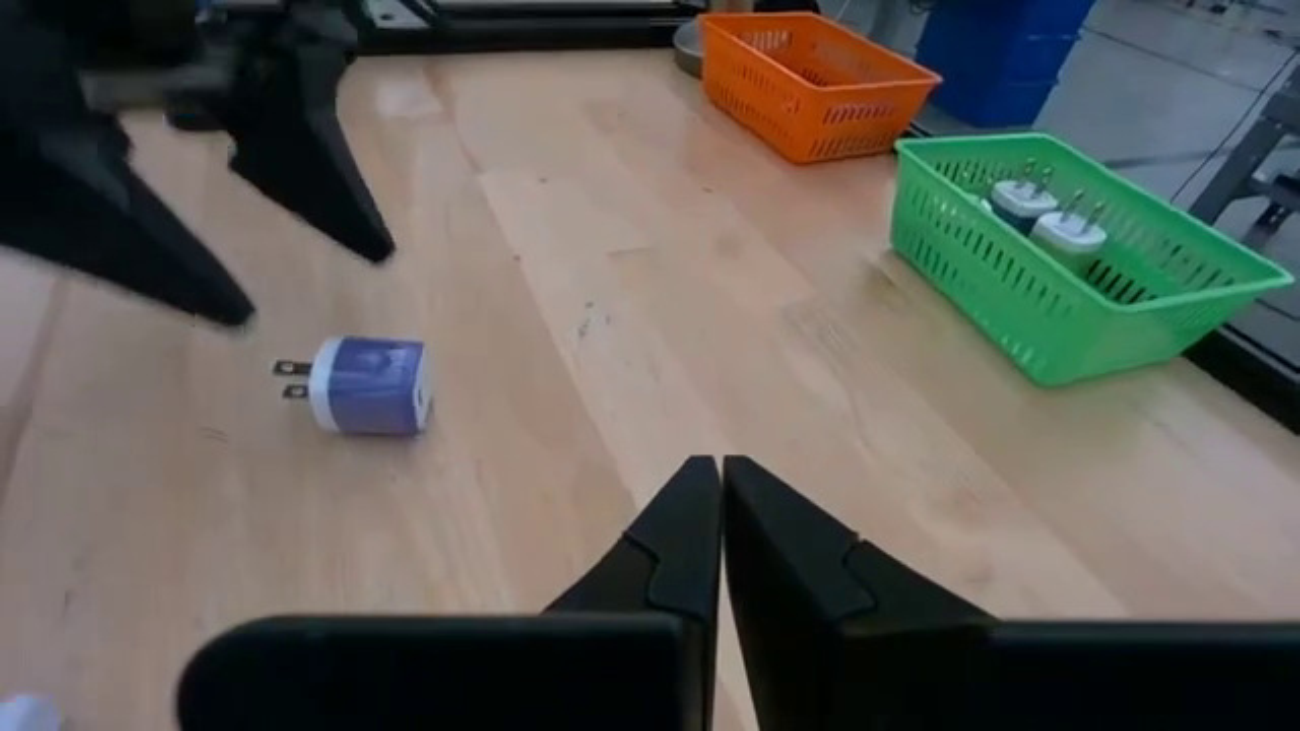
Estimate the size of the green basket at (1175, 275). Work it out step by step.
True size ~ 16.0 cm
Edges: (897, 175), (1192, 344)
Apparent size = sqrt((1192 - 897)**2 + (344 - 175)**2) = 340 px
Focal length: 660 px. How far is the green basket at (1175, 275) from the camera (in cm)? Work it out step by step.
Distance = focal length * true size / apparent size = 660 * 16.0 / 340 = 31.1 cm
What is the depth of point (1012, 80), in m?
2.772
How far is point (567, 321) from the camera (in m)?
0.301
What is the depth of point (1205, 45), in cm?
402.9
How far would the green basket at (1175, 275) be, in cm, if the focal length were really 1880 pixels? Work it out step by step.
Distance = focal length * true size / apparent size = 1880 * 16.0 / 340 = 88.5 cm
